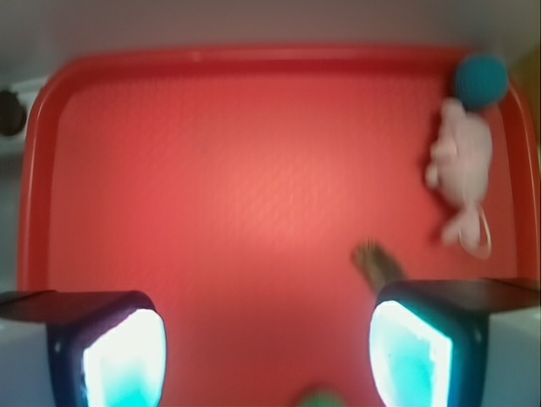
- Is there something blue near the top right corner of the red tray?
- Yes, a round blue object is near that corner.
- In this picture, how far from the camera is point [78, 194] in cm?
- 22.0 centimeters
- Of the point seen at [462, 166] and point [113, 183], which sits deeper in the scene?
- point [113, 183]
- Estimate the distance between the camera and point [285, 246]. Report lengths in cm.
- 21.1 centimeters
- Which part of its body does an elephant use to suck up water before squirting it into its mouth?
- An elephant uses its trunk to suck up water.
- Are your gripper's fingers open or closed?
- Open
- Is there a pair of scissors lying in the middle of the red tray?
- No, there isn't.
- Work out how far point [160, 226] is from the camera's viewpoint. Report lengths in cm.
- 21.5 centimeters
